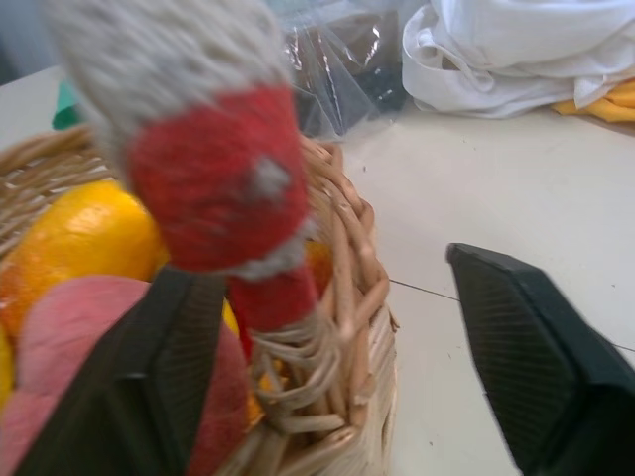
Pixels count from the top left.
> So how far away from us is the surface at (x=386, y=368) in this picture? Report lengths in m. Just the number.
0.106
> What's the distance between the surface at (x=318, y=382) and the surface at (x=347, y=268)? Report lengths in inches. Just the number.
1.5
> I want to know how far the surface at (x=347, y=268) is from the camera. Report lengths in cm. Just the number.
10.6
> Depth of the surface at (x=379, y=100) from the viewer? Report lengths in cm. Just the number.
36.5
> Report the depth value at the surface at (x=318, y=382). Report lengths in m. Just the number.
0.074
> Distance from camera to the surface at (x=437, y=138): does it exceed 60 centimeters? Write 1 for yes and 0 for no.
0
